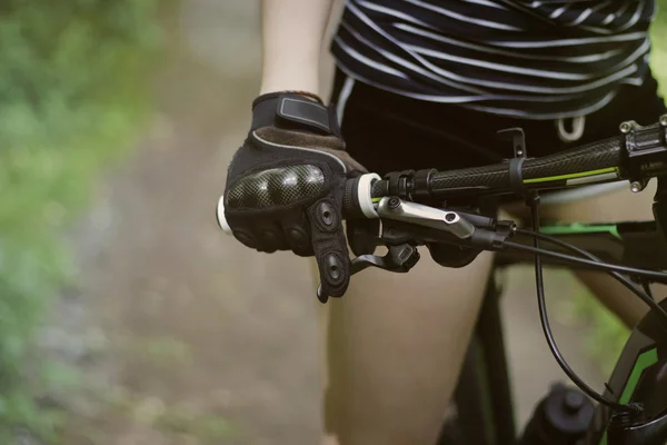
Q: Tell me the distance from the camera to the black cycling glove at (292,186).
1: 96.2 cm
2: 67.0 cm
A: 1
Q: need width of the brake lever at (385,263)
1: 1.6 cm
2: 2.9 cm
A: 1
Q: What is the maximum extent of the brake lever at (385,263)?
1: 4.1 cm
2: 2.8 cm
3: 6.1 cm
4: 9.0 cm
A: 4
